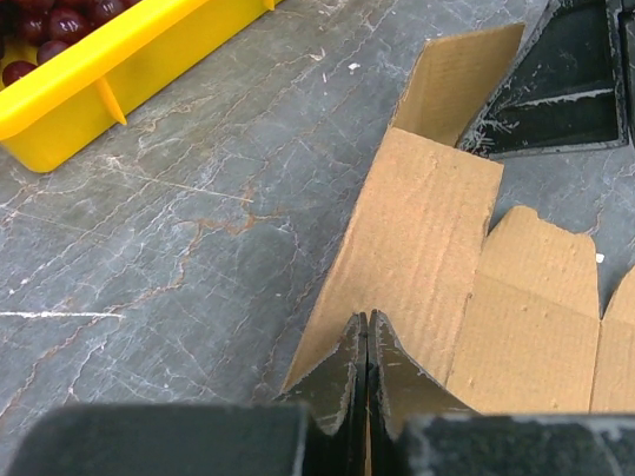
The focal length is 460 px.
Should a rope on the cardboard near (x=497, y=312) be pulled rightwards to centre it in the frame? No
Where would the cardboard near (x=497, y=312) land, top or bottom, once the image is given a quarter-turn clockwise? Bottom
